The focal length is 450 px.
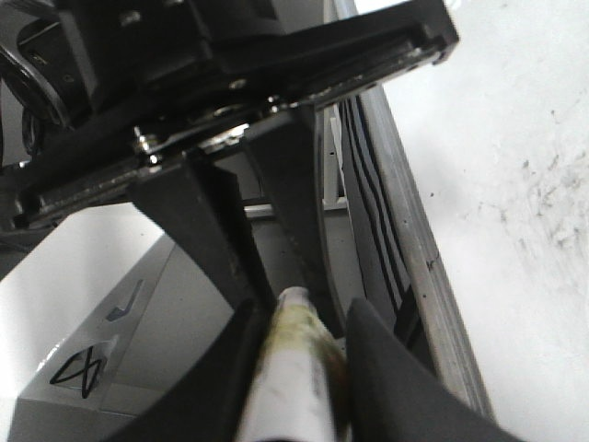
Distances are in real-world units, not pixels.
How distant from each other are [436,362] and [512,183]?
0.10 meters

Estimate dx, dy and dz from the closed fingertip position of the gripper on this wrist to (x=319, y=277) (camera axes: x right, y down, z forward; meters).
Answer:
(0.006, -0.011, 0.024)

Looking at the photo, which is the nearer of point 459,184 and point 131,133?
point 131,133

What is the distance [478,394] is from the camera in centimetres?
19.9

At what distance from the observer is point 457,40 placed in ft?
0.47

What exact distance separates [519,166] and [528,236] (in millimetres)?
37

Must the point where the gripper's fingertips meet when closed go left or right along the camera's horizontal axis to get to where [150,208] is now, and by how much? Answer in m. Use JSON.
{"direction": "left", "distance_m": 0.044}

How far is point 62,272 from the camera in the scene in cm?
39.1

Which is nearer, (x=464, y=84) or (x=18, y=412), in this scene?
(x=464, y=84)

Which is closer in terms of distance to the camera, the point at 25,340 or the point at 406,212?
the point at 406,212

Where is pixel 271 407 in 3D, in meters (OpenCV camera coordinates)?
(-0.005, 0.035, 0.081)

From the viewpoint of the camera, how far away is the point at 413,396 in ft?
0.24

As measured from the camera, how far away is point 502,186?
0.23 metres

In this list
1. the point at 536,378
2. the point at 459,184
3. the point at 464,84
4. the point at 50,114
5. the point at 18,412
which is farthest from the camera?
the point at 18,412

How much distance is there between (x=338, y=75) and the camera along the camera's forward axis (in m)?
0.14

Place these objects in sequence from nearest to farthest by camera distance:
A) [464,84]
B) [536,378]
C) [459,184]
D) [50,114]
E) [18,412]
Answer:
1. [536,378]
2. [459,184]
3. [464,84]
4. [50,114]
5. [18,412]

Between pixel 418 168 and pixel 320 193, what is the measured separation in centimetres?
15.7

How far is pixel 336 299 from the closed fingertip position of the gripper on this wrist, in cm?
3.0

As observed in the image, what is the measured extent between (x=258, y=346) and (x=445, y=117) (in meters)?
0.21

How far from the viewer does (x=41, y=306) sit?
386 mm

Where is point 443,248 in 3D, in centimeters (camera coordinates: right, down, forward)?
(7.7, 2.0, 24.2)

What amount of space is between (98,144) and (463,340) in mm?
179

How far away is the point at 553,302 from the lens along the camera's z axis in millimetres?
189

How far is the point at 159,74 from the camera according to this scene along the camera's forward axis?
0.384 feet

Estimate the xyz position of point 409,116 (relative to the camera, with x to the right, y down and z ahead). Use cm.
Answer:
(7.4, -6.3, 30.1)

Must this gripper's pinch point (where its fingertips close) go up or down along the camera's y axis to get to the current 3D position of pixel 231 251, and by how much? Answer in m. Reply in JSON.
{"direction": "up", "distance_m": 0.020}

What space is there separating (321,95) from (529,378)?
0.14m
